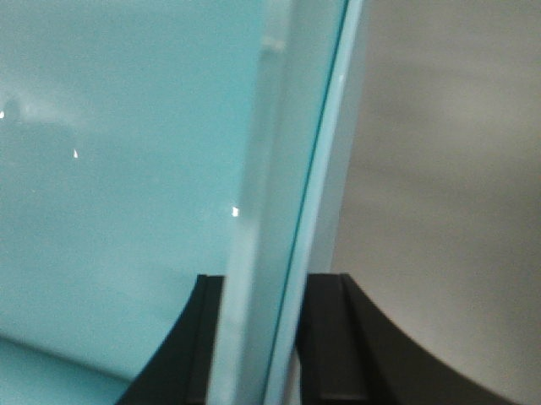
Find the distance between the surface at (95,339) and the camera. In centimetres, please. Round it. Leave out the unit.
21
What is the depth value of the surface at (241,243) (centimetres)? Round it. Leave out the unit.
7
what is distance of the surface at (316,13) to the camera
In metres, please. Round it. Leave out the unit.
0.09
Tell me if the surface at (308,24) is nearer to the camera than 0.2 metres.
Yep
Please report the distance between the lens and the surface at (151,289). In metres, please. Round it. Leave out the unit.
0.20
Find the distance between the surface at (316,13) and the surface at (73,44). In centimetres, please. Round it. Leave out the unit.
15
